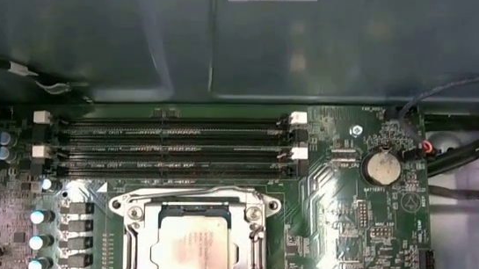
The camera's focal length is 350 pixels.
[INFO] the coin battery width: 2.3 cm.
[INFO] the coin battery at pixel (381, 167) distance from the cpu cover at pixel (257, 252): 9.0 cm.
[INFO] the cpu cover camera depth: 20.2 cm.
